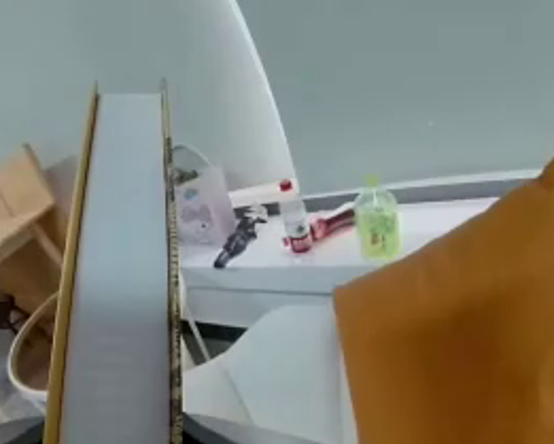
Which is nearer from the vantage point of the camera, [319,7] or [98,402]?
[98,402]

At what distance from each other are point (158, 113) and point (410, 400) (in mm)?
407

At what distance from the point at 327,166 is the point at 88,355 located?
94.0cm

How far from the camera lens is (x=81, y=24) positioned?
35.71 inches

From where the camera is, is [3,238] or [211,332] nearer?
[3,238]

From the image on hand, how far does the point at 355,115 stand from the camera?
888 millimetres

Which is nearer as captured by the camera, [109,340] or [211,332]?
[109,340]

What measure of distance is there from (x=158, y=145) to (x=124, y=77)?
110.5 cm

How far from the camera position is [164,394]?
7.9 cm

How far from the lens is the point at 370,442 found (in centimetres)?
41.2

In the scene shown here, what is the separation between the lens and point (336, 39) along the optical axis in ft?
2.625

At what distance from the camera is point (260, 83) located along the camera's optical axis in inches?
38.20

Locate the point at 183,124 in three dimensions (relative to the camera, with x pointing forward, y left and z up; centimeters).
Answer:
(107.5, 29.9, 34.2)

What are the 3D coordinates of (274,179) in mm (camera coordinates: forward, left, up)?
(1140, 4, 142)

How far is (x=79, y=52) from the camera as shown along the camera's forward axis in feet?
3.150

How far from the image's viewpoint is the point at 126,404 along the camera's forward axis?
7.2 centimetres

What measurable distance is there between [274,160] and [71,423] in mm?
1073

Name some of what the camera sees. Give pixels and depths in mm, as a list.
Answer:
- book (109, 351): 78 mm
